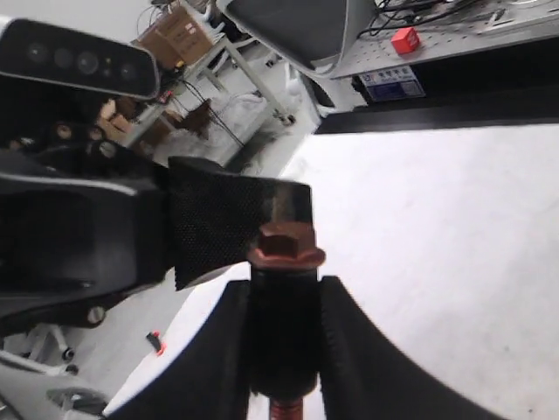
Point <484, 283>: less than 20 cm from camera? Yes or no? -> no
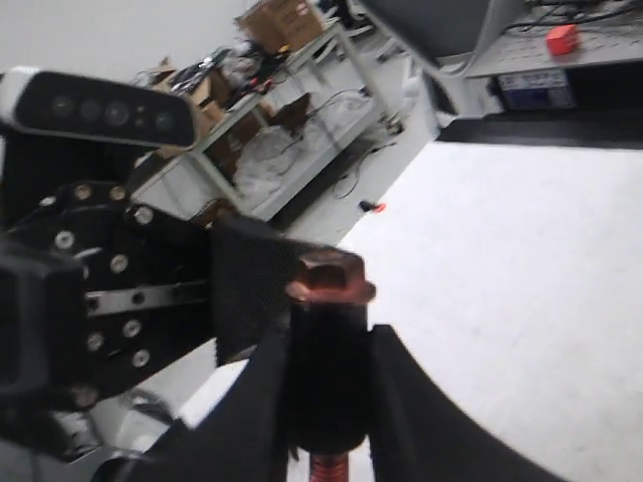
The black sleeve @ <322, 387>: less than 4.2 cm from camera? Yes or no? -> no
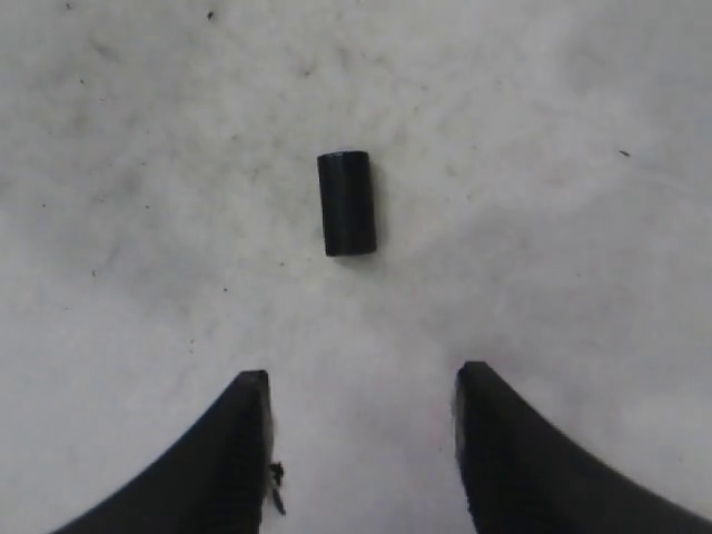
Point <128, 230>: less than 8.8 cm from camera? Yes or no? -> no
